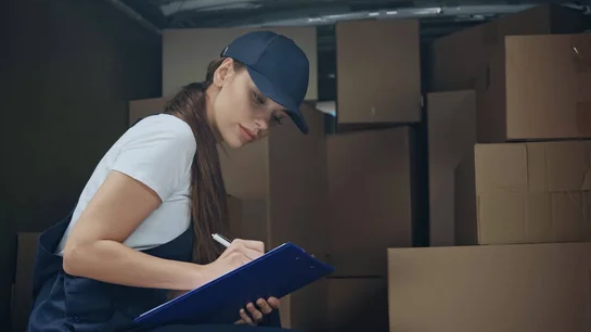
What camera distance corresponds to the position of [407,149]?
1.92m

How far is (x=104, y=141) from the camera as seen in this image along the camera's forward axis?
6.11 feet

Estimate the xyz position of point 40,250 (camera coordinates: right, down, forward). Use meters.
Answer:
(-0.36, 0.12, 1.02)

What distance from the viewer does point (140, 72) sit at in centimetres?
205

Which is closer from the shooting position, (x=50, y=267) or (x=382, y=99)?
(x=50, y=267)

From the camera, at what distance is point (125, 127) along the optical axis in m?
1.93

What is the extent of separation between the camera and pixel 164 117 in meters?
1.03

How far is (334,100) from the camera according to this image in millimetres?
2253

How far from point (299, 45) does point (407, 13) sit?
31 cm

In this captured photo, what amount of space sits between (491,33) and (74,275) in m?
1.34

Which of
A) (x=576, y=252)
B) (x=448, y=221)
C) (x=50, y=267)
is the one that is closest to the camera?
(x=50, y=267)

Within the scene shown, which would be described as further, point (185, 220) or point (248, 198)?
point (248, 198)

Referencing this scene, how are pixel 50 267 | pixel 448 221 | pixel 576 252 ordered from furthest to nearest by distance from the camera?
1. pixel 448 221
2. pixel 576 252
3. pixel 50 267

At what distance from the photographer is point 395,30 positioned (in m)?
1.90

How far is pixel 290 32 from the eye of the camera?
1.93m

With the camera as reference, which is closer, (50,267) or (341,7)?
(50,267)

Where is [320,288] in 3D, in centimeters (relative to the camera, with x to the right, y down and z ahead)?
(6, 31, 185)

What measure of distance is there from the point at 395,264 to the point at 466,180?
0.38 meters

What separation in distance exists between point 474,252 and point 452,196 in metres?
0.45

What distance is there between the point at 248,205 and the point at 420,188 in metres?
0.64

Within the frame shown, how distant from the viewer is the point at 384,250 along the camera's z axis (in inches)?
74.8

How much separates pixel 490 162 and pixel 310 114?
534mm

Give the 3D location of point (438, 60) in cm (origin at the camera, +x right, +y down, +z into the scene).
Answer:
(41, -30, 208)
